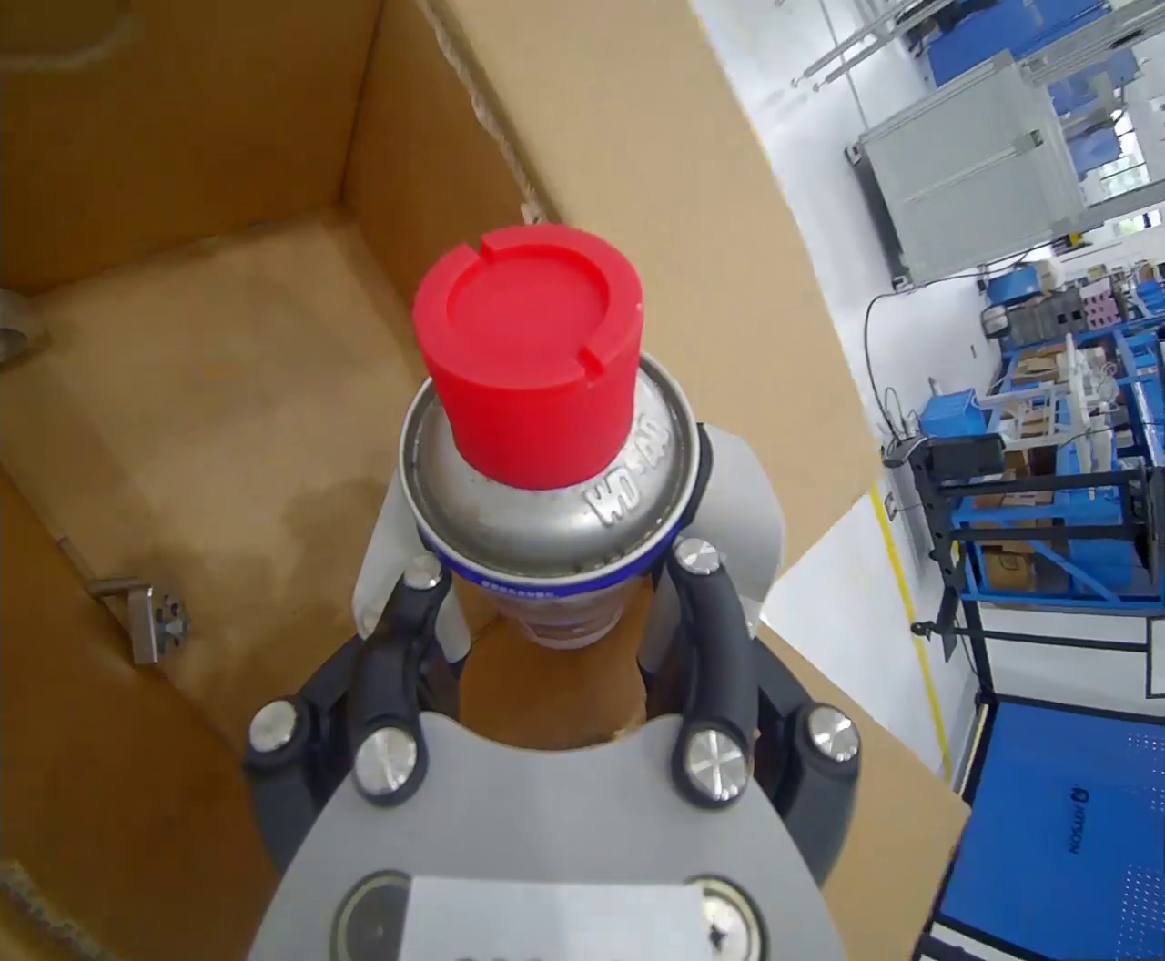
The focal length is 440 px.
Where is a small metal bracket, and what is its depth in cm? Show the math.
Position in the image: (151, 617)
Endpoints: (121, 577), (169, 651)
Apparent size = sqrt((169 - 121)^2 + (651 - 577)^2) = 88 px
Real size: about 4.3 cm
Distance from the camera = focal length * real size / apparent size = 440 * 4.3 / 88 = 21.5 cm
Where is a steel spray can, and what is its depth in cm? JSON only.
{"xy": [546, 520], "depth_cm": 8.2}
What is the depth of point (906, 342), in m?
2.466
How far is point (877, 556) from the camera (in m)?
1.946
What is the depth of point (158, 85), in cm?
13.8
